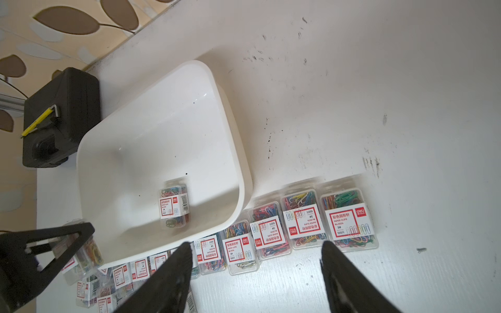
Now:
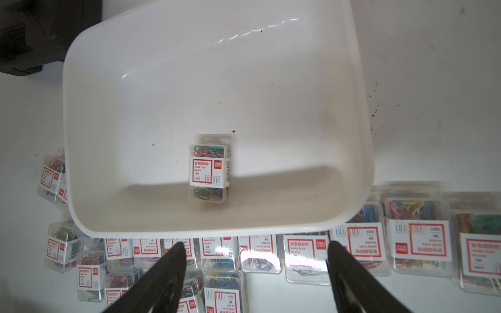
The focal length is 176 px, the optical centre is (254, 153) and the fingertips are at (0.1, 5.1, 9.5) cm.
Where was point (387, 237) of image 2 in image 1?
[285, 225]
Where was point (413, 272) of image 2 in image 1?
[306, 247]
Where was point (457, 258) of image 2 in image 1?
[328, 229]
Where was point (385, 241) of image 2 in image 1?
[283, 228]
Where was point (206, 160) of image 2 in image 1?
[167, 198]
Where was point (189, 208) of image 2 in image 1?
[165, 236]
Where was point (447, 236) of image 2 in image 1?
[317, 214]
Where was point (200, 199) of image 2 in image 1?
[169, 227]
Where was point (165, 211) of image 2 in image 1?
[148, 241]
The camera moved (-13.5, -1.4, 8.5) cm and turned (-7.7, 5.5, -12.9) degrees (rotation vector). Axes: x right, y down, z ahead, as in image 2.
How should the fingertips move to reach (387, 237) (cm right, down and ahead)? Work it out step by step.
Same point in image 1: (285, 225)
Lens distortion: small
Corrected for the turn = (285, 225) rotated by (7.7, -5.5, 12.9) degrees = (254, 201)
Parallax in x = 254 - 387 = -133 px
Pixels from centre = 254 - 254 = 0 px
Depth = (focal length * move right - pixels from centre * move ahead) / parallax = (176 * (-13.5) - 0 * 8.5) / (-133) = (-2376 - 0) / (-133) = -2376 / (-133) = 17.9 cm
Right of the camera ~ 13.6 cm
Down from the camera ~ 8.0 cm
Offset = (right, down, depth) - fingertips = (13.6, 8.0, 17.9) - (0.1, 5.1, 9.5) = (13.5, 2.9, 8.4) cm
Is that point where the fingertips would close? no
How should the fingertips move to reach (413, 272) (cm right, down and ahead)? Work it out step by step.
Same point in image 1: (306, 247)
Lens distortion: small
Corrected for the turn = (306, 247) rotated by (7.7, -5.5, 12.9) degrees = (268, 224)
Parallax in x = 268 - 413 = -145 px
Pixels from centre = 268 - 254 = 14 px
Depth = (focal length * move right - pixels from centre * move ahead) / parallax = (176 * (-13.5) - 14 * 8.5) / (-145) = (-2376 - 119) / (-145) = -2495 / (-145) = 17.2 cm
Right of the camera ~ 15.6 cm
Down from the camera ~ 11.0 cm
Offset = (right, down, depth) - fingertips = (15.6, 11.0, 17.2) - (0.1, 5.1, 9.5) = (15.5, 5.9, 7.7) cm
Is that point where the fingertips would close? no
